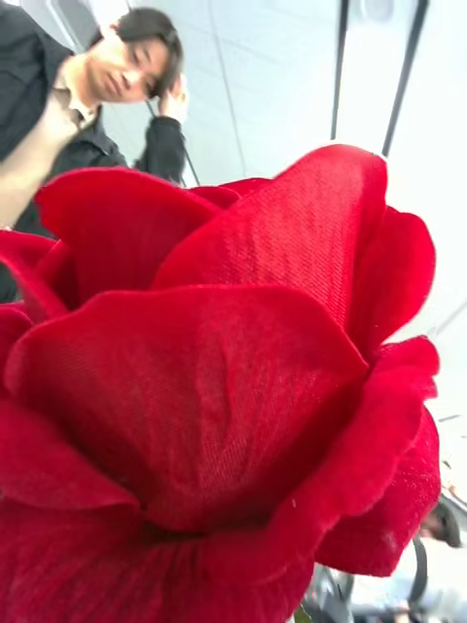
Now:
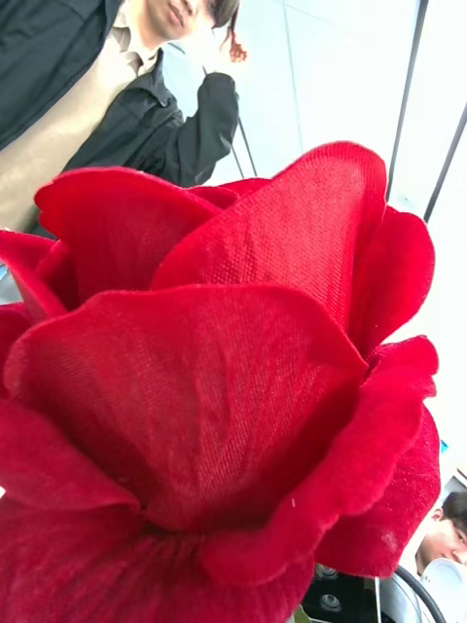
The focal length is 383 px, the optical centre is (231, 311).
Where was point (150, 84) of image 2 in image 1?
[92, 135]
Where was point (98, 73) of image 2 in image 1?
[43, 130]
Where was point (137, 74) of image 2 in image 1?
[79, 128]
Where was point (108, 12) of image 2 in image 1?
[48, 75]
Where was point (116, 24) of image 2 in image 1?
[56, 86]
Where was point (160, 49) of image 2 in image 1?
[99, 105]
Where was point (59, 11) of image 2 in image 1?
[1, 78]
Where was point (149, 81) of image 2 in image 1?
[91, 133]
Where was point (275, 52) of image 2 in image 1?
[217, 88]
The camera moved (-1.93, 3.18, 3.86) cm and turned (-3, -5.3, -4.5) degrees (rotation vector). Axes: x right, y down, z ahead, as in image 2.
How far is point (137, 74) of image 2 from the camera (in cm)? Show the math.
Match in image 1: (79, 128)
Lens distortion: small
With the camera's turn undone = (79, 128) rotated by (3, 5.3, 4.5) degrees = (130, 99)
Disparity in y = 99 − 74 = 25 px
Pixels from centre = 99 − 311 = -212 px
Depth = (focal length × move down − pixels from centre × move ahead) / disparity = (383 × 3.18 − (-212) × 3.86) / 25 = (1217.94 − (-818.32)) / 25 = 2036.26 / 25 = 81.5 cm
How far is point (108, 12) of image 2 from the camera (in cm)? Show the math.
Match in image 1: (48, 75)
Lens distortion: too large to triangulate
Depth ≈ 69.2 cm
